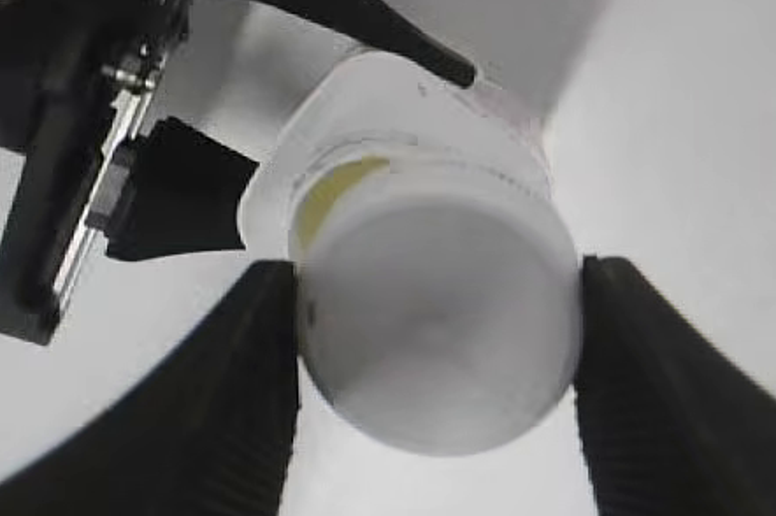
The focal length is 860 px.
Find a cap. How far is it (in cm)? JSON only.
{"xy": [438, 318], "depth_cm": 11.8}
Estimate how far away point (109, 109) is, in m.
0.207
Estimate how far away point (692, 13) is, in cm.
26.5
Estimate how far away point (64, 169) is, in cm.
19.9
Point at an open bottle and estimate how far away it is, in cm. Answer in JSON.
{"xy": [411, 130], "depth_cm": 17.3}
